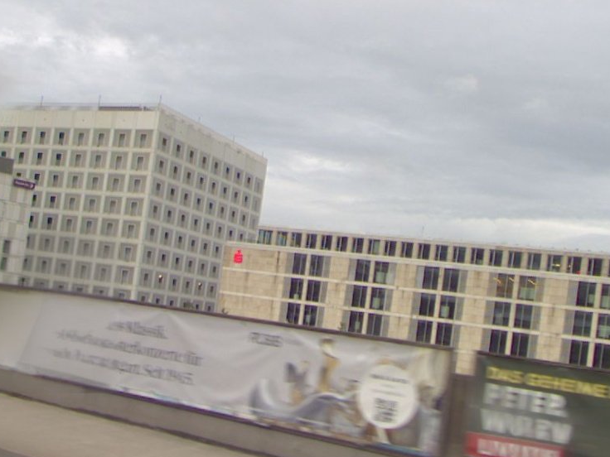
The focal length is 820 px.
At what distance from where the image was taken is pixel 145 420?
25.5 feet

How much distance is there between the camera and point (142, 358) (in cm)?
785

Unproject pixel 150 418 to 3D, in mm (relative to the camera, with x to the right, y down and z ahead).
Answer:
(-1584, 1781, 7773)

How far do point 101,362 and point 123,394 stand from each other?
1.25ft

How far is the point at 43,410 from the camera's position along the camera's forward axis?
25.5 ft

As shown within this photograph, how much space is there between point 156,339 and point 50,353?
1353mm

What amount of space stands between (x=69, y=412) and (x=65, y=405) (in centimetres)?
29

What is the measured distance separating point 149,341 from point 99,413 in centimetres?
93

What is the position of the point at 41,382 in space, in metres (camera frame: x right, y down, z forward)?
(-2.87, 1.56, 8.35)

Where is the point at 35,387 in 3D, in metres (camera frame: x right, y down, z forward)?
(-2.96, 1.62, 8.40)

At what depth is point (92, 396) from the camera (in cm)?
804

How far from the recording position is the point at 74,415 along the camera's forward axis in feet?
25.6

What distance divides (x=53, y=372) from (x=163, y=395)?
148cm

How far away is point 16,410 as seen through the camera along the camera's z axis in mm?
7640

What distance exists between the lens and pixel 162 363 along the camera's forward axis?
775cm

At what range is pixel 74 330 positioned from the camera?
27.1 ft

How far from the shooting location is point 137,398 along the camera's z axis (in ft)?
25.8
